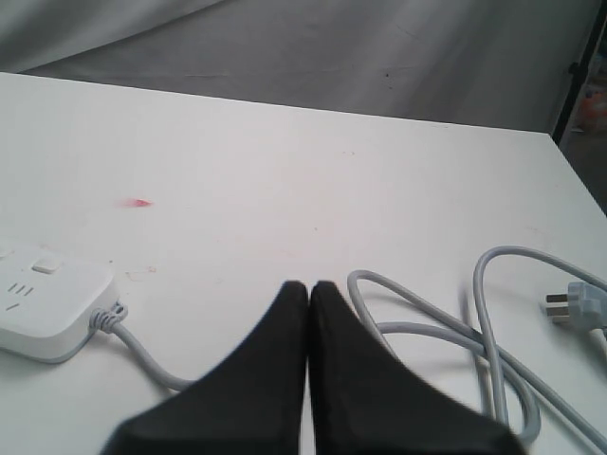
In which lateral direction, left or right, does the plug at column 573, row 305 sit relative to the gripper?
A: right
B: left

A

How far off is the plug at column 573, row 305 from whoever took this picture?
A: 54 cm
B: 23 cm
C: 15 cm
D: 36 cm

D

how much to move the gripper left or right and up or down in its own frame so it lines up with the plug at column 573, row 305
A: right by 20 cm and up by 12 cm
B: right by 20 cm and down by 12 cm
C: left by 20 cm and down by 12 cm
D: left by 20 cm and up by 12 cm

B

